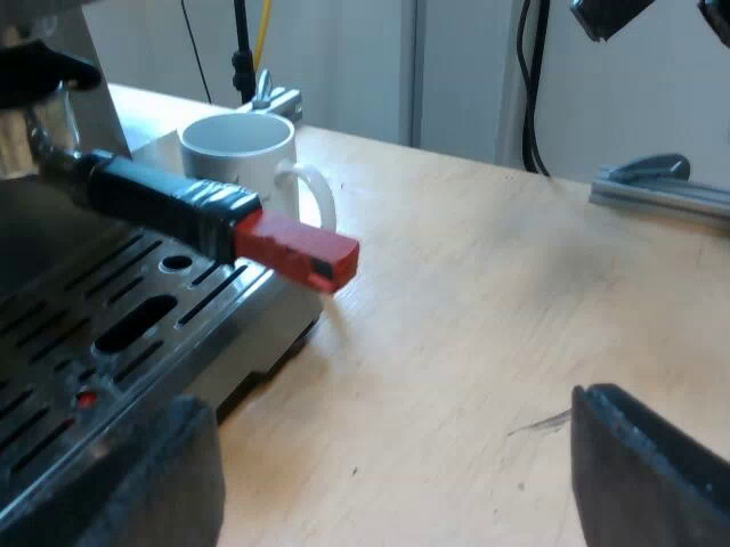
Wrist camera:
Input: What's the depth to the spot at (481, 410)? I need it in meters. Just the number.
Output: 0.399
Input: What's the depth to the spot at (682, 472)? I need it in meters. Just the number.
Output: 0.085
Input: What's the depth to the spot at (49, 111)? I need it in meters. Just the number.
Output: 0.299
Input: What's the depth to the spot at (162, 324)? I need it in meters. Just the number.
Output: 0.371
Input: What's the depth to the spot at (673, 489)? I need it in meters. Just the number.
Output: 0.082
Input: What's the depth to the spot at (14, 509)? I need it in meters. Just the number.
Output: 0.274
